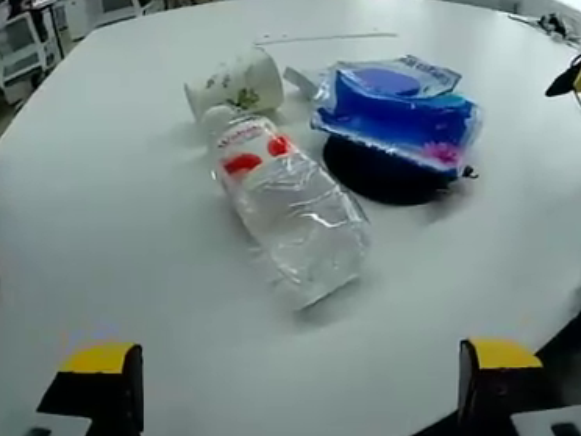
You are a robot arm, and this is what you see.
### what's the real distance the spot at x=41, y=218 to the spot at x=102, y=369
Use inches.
About 9.2 inches, straight-line.

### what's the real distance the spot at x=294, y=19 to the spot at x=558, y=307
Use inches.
About 28.9 inches, straight-line.

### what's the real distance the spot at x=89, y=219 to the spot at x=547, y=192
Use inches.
About 16.1 inches, straight-line.

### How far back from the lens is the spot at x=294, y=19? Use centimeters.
About 65.6 centimeters from the camera.

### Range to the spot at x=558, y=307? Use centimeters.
That's 16.5 centimeters.

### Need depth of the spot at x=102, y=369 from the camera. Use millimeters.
80 millimeters or so.

